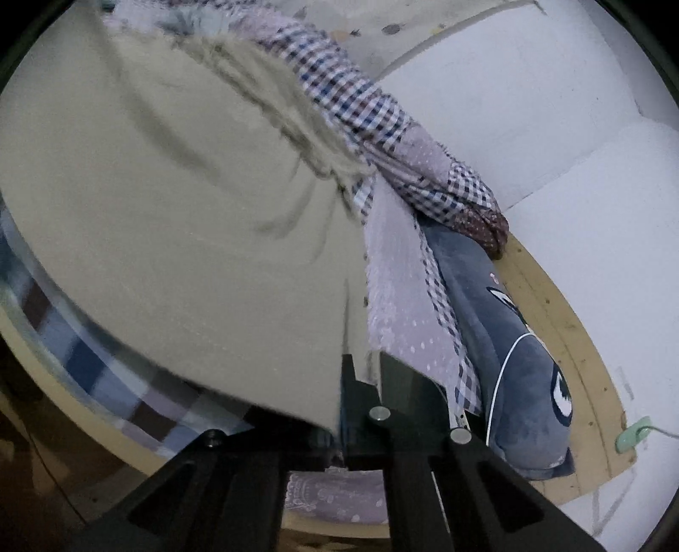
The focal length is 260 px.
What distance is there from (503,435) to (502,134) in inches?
58.43

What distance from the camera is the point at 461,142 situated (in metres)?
1.118

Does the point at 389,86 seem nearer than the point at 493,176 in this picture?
Yes

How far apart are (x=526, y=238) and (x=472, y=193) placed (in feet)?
1.548

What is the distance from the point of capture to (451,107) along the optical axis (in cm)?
101.5

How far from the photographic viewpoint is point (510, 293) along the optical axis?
887mm

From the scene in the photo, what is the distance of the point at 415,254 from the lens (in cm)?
61.6

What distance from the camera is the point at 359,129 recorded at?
78.0 cm

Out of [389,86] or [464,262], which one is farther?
[389,86]

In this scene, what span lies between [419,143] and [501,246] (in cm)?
58.0

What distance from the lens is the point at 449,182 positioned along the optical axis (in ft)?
2.841

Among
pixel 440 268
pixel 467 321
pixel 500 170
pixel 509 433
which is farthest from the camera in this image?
pixel 500 170

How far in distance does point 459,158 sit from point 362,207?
3.666ft

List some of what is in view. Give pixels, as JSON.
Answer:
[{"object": "beige garment", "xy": [169, 212]}]

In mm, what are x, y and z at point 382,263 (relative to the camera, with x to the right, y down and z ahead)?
(70, -46, 382)

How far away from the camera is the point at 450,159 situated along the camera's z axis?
88.7 centimetres

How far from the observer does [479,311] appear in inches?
22.65

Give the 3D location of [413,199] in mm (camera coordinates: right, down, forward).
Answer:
(307, -368, 942)
